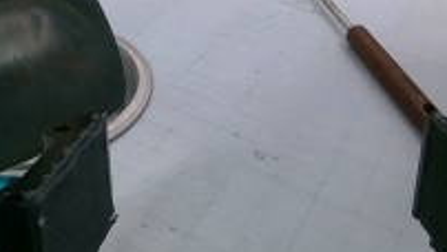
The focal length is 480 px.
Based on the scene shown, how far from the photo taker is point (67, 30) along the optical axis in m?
0.216

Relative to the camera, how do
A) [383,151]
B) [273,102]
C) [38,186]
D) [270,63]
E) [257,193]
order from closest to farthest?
[38,186], [257,193], [383,151], [273,102], [270,63]

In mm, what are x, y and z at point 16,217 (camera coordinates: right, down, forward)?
(-30, 13, 69)

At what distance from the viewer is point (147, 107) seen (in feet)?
1.017

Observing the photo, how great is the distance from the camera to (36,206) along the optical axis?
6.9 centimetres

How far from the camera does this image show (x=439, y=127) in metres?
0.098

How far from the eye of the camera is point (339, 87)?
345mm

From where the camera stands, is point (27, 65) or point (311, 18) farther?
point (311, 18)

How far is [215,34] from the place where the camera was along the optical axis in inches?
15.00

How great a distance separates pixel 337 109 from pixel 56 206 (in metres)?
0.272

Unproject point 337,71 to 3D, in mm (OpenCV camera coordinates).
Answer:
(85, -40, 359)

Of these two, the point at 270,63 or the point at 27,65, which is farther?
the point at 270,63

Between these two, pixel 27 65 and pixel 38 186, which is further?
pixel 27 65

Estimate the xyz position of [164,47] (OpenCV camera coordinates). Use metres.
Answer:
(-0.044, -0.059, 0.361)

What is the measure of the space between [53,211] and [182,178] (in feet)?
0.641

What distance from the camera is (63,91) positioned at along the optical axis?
22.4 cm

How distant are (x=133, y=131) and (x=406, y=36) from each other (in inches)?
9.87

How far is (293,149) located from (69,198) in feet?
0.736

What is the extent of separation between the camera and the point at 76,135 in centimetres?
9.2

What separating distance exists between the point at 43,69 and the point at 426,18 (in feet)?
1.151

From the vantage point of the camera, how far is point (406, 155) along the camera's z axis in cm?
29.9

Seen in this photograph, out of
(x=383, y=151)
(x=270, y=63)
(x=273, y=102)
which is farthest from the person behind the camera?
(x=270, y=63)

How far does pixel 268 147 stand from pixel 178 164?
57 millimetres
